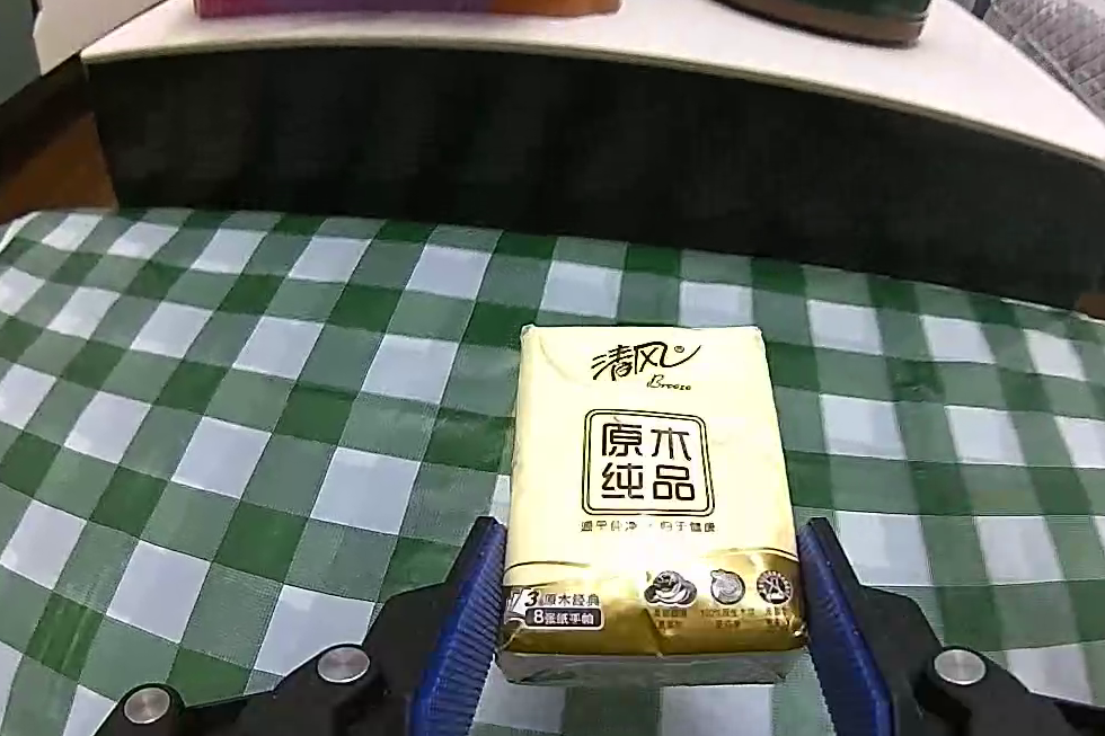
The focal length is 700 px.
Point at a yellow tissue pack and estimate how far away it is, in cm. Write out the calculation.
Location: (652, 551)
Opposite edges: (510, 506), (789, 506)
Apparent span = 789 − 510 = 279 px
Actual span ≈ 4.9 cm
Distance = focal length × actual span / apparent span = 700 × 4.9 / 279 = 12.3 cm
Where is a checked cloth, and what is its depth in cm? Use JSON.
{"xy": [169, 450], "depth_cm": 21.1}
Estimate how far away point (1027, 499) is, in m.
0.25
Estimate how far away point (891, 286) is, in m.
0.34
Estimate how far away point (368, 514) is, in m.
0.21
